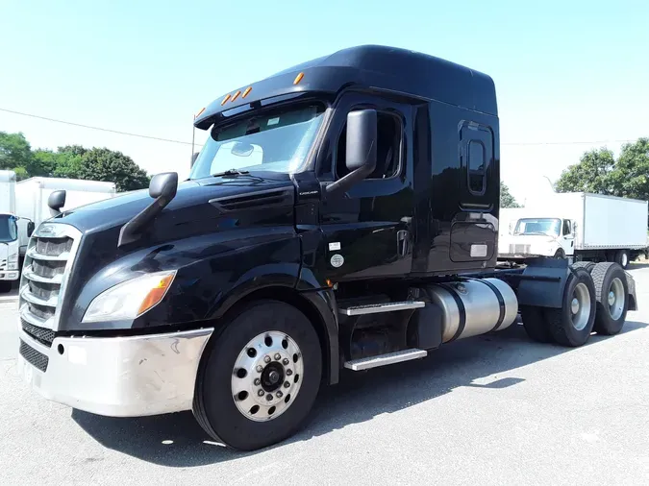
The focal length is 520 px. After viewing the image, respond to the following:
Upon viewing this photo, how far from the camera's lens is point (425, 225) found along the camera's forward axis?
16.3 feet

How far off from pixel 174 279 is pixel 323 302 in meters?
1.20

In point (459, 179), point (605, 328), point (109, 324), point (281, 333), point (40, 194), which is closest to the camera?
point (109, 324)

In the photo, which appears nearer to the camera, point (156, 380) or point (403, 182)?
point (156, 380)

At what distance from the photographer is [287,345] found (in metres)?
3.71

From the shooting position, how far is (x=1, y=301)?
12.0 metres

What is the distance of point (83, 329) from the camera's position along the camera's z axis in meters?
3.15

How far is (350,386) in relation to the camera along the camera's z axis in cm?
510

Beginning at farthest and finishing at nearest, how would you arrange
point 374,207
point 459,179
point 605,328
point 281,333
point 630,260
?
point 630,260 > point 605,328 > point 459,179 > point 374,207 > point 281,333

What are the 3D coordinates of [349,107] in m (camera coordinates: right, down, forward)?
(0.21, -1.13, 4.32)

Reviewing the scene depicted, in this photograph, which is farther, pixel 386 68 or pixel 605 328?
pixel 605 328

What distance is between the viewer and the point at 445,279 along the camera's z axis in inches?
229

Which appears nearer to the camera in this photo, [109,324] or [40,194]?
[109,324]

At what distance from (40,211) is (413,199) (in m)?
16.0

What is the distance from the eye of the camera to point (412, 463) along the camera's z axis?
336 centimetres

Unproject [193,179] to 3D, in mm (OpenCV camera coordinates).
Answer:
(-1220, -596, 4840)

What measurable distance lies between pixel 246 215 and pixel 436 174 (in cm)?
222

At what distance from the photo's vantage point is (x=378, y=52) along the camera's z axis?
15.4 ft

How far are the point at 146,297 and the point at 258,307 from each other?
774 millimetres

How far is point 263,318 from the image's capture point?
3.57 m

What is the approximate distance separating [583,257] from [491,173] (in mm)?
19815

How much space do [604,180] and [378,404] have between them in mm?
36695

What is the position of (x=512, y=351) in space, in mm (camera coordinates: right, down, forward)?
(2421, 1389, 6664)
